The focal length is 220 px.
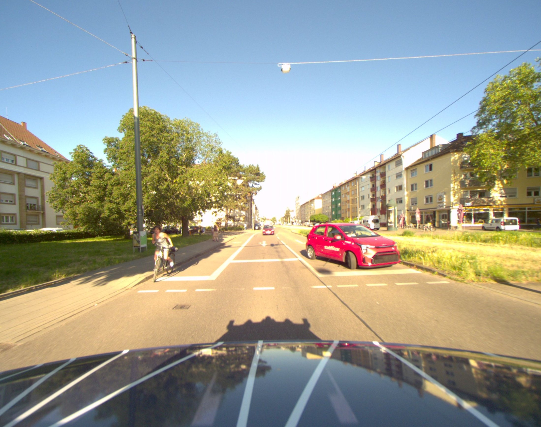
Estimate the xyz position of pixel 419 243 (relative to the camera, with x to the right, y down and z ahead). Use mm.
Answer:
(9192, 1915, 14187)

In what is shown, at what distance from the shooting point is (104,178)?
24.1 metres

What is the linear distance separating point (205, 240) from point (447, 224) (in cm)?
4292

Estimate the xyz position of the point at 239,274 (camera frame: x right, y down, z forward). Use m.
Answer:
(-1.06, 2.09, 7.41)

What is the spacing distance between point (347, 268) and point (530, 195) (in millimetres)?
44488

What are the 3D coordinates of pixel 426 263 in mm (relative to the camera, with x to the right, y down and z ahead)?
(4942, 1620, 7268)

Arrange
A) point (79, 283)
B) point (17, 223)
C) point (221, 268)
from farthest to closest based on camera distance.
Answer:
point (17, 223), point (221, 268), point (79, 283)

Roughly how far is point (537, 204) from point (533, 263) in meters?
39.9

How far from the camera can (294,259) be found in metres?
10.1

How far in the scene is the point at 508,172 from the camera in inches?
1399

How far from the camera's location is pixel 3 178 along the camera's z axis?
32.4 metres

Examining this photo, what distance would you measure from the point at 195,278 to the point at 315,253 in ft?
15.6

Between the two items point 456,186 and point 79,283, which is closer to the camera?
point 79,283

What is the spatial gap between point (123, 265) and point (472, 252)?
15.1 m

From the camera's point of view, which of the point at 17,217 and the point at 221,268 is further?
the point at 17,217

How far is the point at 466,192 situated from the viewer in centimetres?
3685

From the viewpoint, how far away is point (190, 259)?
1041 centimetres

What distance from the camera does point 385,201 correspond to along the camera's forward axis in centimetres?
5791

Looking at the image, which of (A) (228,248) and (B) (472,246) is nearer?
(B) (472,246)

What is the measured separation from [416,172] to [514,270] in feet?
152

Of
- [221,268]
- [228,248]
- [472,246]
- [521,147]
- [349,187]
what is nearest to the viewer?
[221,268]

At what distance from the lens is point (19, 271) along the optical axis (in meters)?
7.57

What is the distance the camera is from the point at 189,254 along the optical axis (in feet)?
40.1
